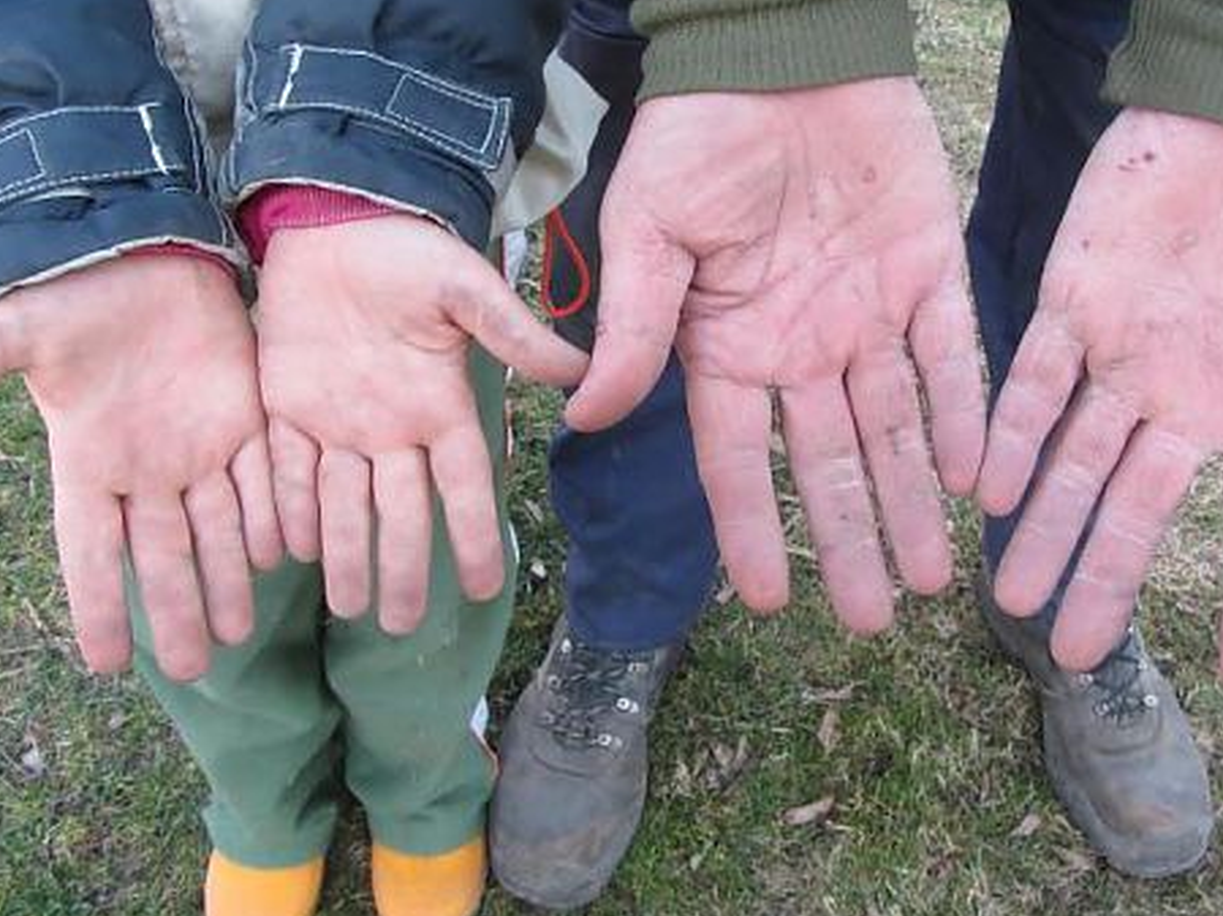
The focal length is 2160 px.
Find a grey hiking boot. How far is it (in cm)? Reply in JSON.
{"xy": [1115, 751], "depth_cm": 117.8}
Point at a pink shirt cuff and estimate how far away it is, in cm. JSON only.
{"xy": [303, 213], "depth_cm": 82.5}
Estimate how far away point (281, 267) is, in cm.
82.8
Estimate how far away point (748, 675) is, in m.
1.266
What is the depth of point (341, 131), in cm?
81.3
